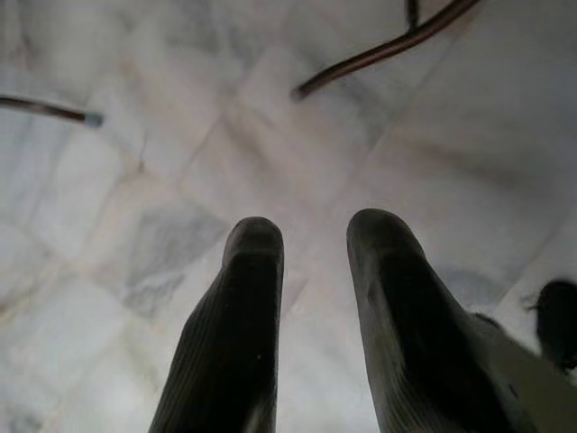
Query: Camera distance of the surface at (x=134, y=279) (cm)?
Result: 73.4 centimetres
Query: Distance from the pale tiled floor at (x=135, y=181) to the surface at (x=134, y=279) (cm)?
Result: 19.3 centimetres
Query: Where along the depth axis is the pale tiled floor at (x=135, y=181), counting from the camera (cm)?
Result: 75.3 centimetres
Query: The surface at (x=229, y=142) closer than 30 centimetres to the lens? Return a boolean.
Result: false
Query: Now find how far the surface at (x=159, y=207) is from the surface at (x=232, y=62). Measure in cm.
Result: 31.6 centimetres
Query: Distance, the surface at (x=229, y=142) to the surface at (x=127, y=147) (cm)?
Result: 22.4 centimetres
